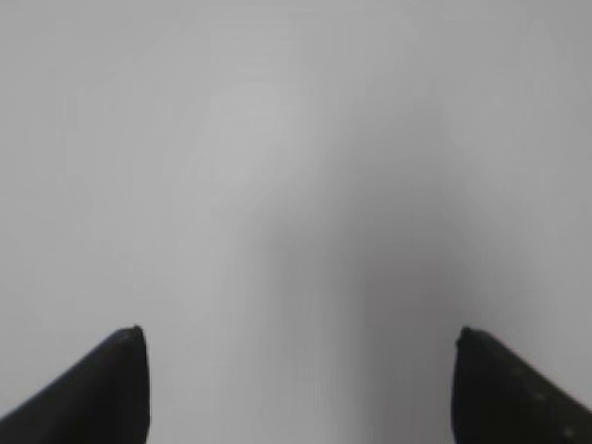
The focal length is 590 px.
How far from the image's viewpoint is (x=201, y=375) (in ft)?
1.080

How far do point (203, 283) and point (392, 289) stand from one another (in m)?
0.103

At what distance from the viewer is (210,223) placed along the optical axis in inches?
12.76

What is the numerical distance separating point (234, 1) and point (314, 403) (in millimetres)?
221

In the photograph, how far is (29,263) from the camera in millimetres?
331

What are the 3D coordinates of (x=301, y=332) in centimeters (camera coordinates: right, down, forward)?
(0.3, 6.0, 32.4)

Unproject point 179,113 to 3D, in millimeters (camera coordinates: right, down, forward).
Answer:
(-63, -59, 322)

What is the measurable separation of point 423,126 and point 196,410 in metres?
0.198

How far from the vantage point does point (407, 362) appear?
32.2 cm

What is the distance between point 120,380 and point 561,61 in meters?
0.288

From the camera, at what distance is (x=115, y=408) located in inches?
3.96

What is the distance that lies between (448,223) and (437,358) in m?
0.073

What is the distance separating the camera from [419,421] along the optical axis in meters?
0.324

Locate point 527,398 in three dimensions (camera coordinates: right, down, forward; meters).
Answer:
(0.035, 0.027, 0.090)

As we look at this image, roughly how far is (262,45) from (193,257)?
12.1 centimetres

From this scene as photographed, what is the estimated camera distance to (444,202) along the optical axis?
12.44 inches

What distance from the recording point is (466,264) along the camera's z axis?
0.317 metres

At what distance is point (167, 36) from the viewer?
1.050ft
